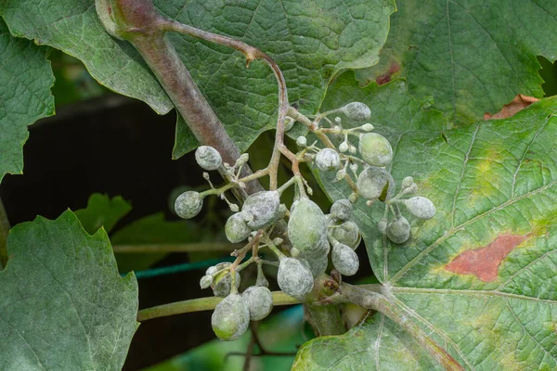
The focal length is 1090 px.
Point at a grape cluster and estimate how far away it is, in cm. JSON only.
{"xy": [303, 217], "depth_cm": 26.7}
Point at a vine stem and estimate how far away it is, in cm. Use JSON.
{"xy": [202, 306], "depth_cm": 32.2}
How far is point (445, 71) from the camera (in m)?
0.366
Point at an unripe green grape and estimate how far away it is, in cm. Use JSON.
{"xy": [306, 225], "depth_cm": 26.7}
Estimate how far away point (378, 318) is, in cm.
31.3
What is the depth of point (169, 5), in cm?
31.6
